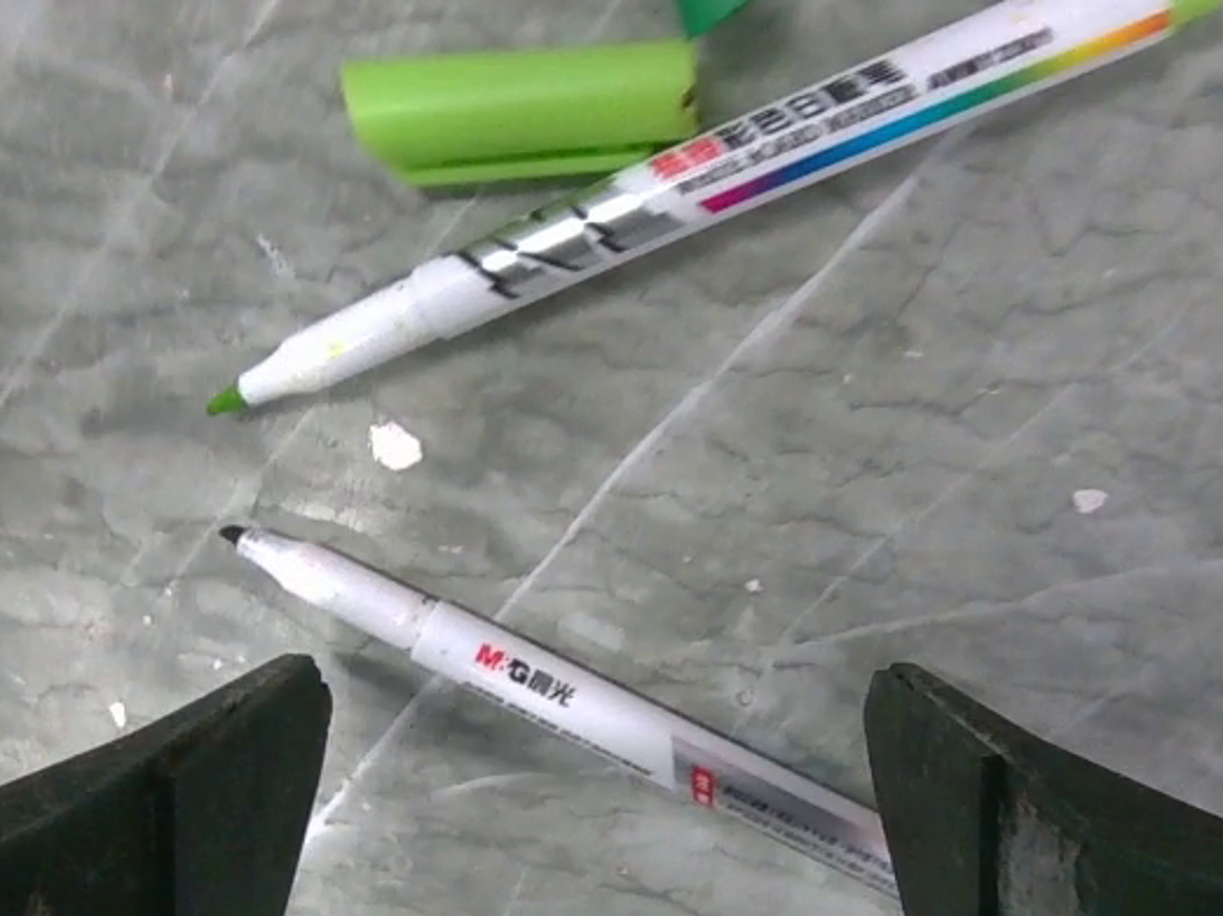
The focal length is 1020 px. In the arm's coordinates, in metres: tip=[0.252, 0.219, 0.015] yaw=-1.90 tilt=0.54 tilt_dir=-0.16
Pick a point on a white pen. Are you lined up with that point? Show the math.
White pen: pixel (563, 689)
Spot straight below the gripper: (601, 666)
Gap right in the picture ≈ -0.005 m
Gap up in the picture ≈ -0.004 m
Picture right, in the arm's axes = (cos(yaw), sin(yaw)) = (cos(-1.90), sin(-1.90)) = (-0.323, -0.946)
Picture up, in the arm's axes = (-sin(yaw), cos(yaw)) = (0.946, -0.323)
Move = gap right × picture right + gap up × picture up = -0.005 × (-0.323, -0.946) + (-0.004) × (0.946, -0.323) = (-0.002, 0.006) m
Target = tip + move = (0.252, 0.219) + (-0.002, 0.006) = (0.250, 0.225) m
Distance to move = √((-0.002)² + 0.006²) = 0.006 m
Lined up (within 0.02 m)? 0.006 < 0.02, so yes
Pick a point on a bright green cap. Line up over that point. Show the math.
Bright green cap: pixel (518, 111)
Spot straight below the gripper: (601, 666)
Gap right in the picture ≈ -0.007 m
Gap up in the picture ≈ 0.077 m
Picture right, in the arm's axes = (cos(yaw), sin(yaw)) = (cos(-1.90), sin(-1.90)) = (-0.323, -0.946)
Picture up, in the arm's axes = (-sin(yaw), cos(yaw)) = (0.946, -0.323)
Move = gap right × picture right + gap up × picture up = -0.007 × (-0.323, -0.946) + 0.077 × (0.946, -0.323) = (0.075, -0.018) m
Target = tip + move = (0.252, 0.219) + (0.075, -0.018) = (0.327, 0.201) m
Distance to move = √(0.075² + (-0.018)²) = 0.077 m
Lined up before the move (within 0.02 m)? 0.077 ≥ 0.02, so no
